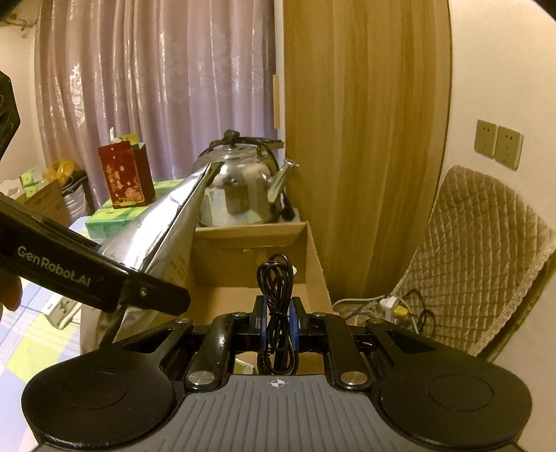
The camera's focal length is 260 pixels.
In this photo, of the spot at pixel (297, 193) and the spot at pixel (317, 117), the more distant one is the spot at pixel (297, 193).
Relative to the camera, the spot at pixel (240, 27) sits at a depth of 105.3 cm.
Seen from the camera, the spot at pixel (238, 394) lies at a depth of 5.0 cm.
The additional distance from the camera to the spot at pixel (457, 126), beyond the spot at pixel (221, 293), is 11.1 cm.
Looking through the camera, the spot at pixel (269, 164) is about 56.4 cm away.
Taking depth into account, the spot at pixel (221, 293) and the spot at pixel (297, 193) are 39.2 cm apart.
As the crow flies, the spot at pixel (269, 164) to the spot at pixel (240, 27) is 111.6 cm.
